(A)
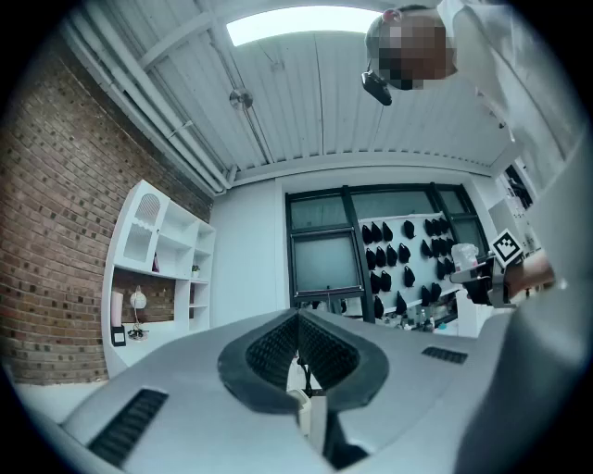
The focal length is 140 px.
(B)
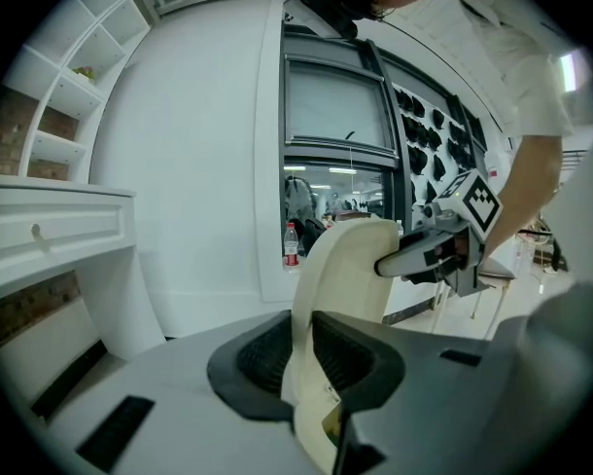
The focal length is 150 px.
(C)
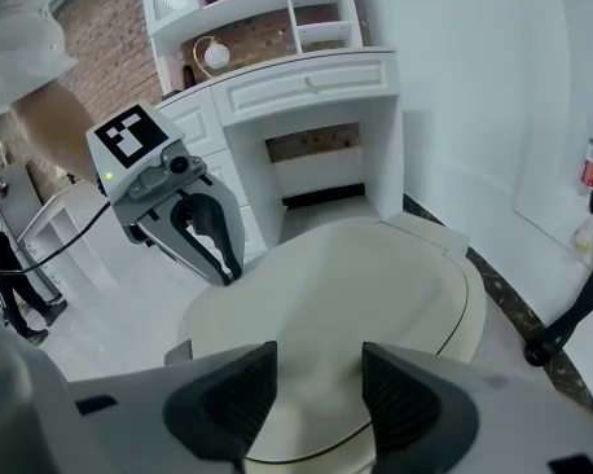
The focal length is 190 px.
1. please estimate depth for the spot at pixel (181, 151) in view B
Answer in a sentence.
From the lens, the spot at pixel (181, 151) in view B is about 47 centimeters away.
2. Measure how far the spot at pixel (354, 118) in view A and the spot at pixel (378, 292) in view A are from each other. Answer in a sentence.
The direct distance between the spot at pixel (354, 118) in view A and the spot at pixel (378, 292) in view A works out to 230 centimeters.
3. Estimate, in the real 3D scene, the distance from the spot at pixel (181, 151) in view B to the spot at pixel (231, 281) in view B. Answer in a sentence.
In the real scene, the spot at pixel (181, 151) in view B and the spot at pixel (231, 281) in view B are separated by 59 centimeters, point to point.
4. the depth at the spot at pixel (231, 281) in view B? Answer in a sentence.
Measured from the camera, the spot at pixel (231, 281) in view B is 56 centimeters away.
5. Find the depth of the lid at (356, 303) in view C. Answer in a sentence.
Relative to the camera, the lid at (356, 303) in view C sits at a depth of 12 centimeters.
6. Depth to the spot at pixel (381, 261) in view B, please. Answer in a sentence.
From where the picture was taken, the spot at pixel (381, 261) in view B is about 16 centimeters away.
